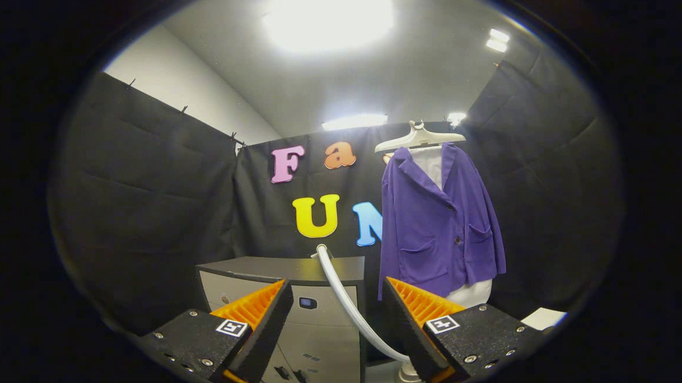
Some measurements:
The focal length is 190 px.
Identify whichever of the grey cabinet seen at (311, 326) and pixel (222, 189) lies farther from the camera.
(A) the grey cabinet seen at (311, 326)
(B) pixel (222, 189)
B
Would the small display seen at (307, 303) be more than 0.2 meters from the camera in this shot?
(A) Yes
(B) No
A
